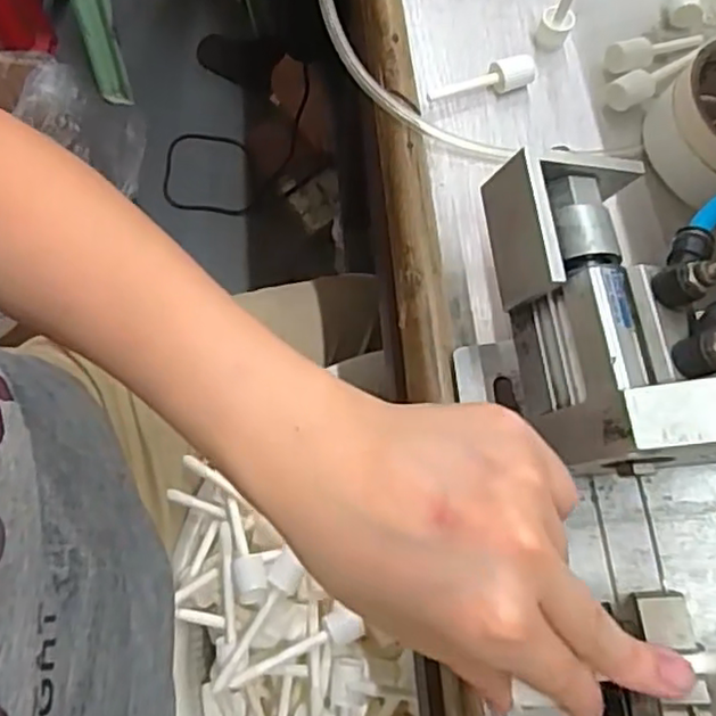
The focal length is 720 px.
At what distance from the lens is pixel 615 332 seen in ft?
0.87

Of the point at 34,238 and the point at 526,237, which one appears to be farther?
the point at 526,237

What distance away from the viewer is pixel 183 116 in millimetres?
1237

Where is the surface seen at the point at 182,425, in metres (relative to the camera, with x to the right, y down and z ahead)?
(-0.061, 0.021, 0.252)

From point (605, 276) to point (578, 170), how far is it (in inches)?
2.33

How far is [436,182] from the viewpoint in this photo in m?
0.39

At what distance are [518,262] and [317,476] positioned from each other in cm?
12.7

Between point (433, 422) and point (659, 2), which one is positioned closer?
point (433, 422)

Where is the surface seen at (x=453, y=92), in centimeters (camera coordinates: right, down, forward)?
(5.5, -15.3, 39.6)

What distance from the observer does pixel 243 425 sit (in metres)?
0.24

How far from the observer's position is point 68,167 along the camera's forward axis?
0.28 m

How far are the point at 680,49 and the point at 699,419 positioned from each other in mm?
278

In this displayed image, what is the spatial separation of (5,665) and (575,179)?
27.0 centimetres

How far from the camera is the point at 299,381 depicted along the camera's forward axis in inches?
9.94

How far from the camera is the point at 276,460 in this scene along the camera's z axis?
24.1 centimetres

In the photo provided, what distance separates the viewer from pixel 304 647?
0.45 m

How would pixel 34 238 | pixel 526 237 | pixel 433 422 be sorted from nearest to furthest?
pixel 433 422 → pixel 34 238 → pixel 526 237

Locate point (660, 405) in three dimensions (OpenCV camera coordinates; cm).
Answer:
(10.0, 1.3, 25.5)

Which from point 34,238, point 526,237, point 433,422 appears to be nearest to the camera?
point 433,422

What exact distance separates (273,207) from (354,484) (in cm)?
95.8

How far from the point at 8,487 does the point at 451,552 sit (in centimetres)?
13.3

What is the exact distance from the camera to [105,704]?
0.32 m

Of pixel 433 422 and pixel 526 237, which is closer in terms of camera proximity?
pixel 433 422
